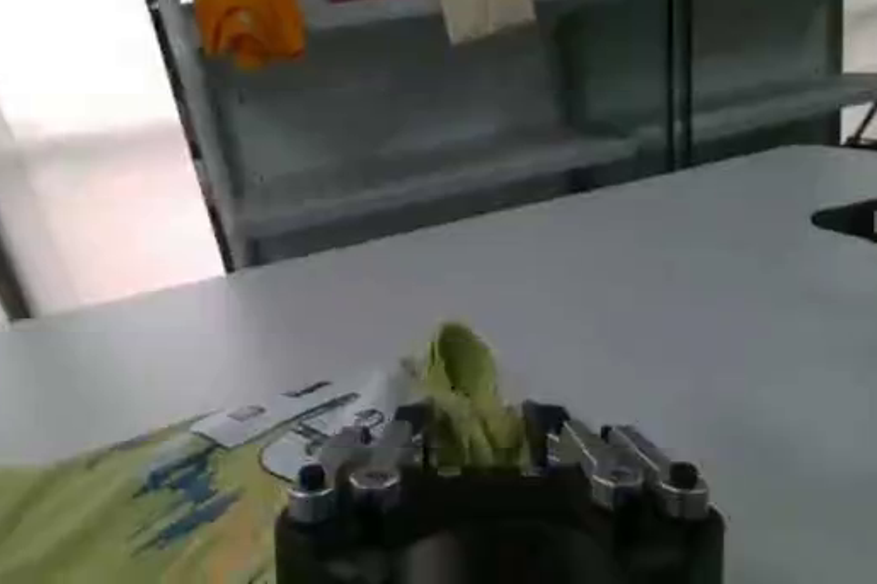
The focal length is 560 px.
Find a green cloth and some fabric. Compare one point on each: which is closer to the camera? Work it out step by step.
Green cloth: at (79, 520), depth ≈ 26.6 cm
Fabric: at (249, 19), depth ≈ 99.4 cm
Depths: 26.6 < 99.4
Closer to the camera: green cloth
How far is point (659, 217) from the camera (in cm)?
57.1
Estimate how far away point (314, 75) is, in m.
1.397
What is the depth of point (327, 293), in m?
0.507
